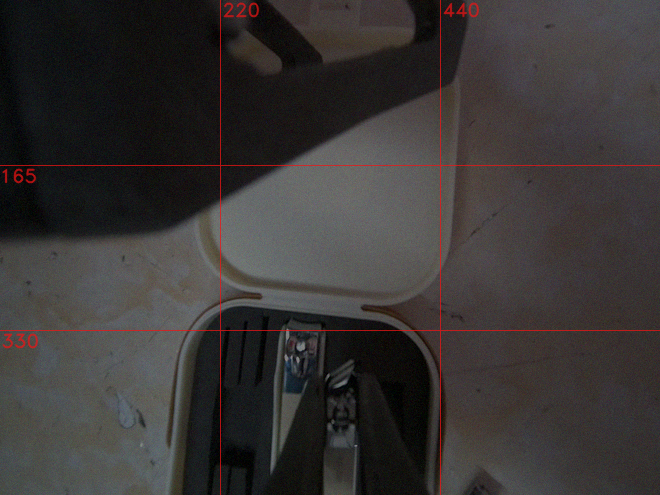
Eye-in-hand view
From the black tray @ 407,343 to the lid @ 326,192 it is 3 inches.
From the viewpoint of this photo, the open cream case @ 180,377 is 5 inches away.
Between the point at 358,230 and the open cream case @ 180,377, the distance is 4 inches.
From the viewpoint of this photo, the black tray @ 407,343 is 5 inches away.
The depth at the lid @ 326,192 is 5 inches.
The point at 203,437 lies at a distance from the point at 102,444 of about 2 inches.
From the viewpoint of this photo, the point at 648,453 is 5 inches away.
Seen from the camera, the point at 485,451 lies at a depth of 5 inches.
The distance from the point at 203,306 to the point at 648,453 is 8 inches.
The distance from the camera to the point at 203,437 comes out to 5 inches.
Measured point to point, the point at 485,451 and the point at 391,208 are 4 inches apart.
